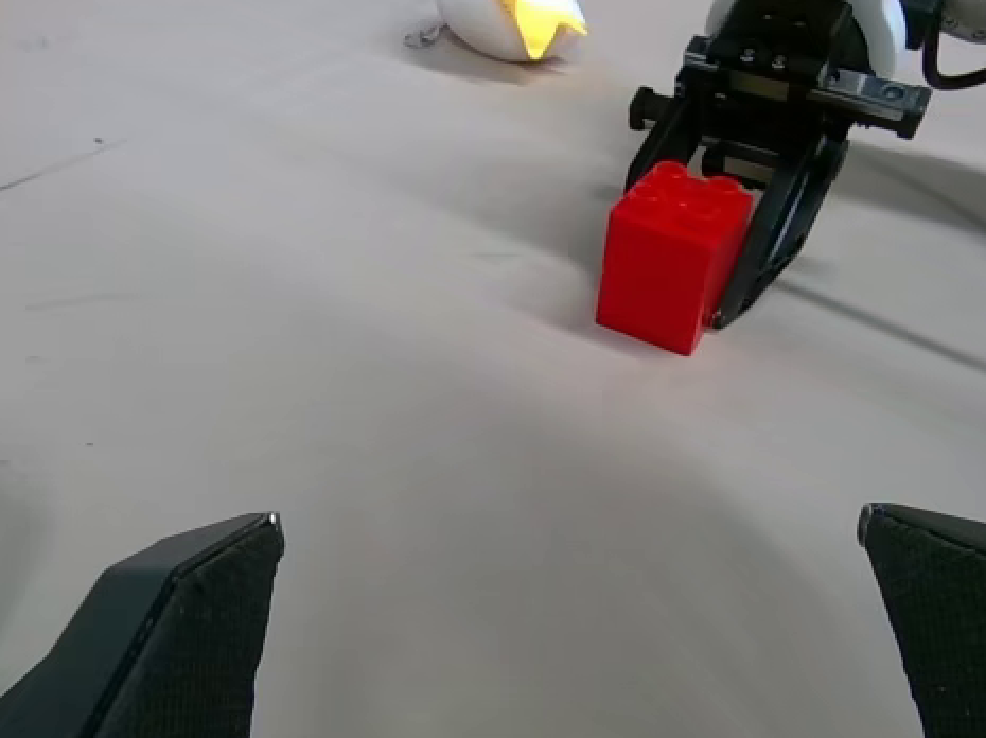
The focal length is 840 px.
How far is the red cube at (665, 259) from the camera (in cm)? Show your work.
Physical span: about 4.7 cm
Edge pixels: (637, 338), (695, 177)
Span in pixels = sqrt((695 - 637)^2 + (338 - 177)^2) = 171 px
Distance from the camera = focal length * physical span / span in pixels = 840 * 4.7 / 171 = 23.1 cm
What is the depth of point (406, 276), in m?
0.273
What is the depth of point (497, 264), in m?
0.280
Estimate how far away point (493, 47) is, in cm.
40.9
